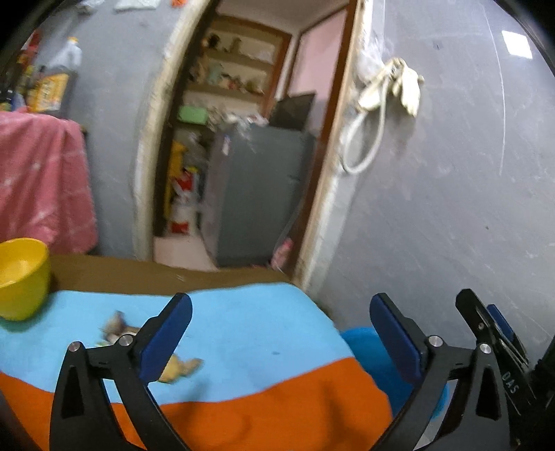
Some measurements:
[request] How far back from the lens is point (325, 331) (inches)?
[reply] 8.8 inches
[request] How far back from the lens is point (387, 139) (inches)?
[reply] 28.1 inches
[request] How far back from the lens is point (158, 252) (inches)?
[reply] 48.9 inches
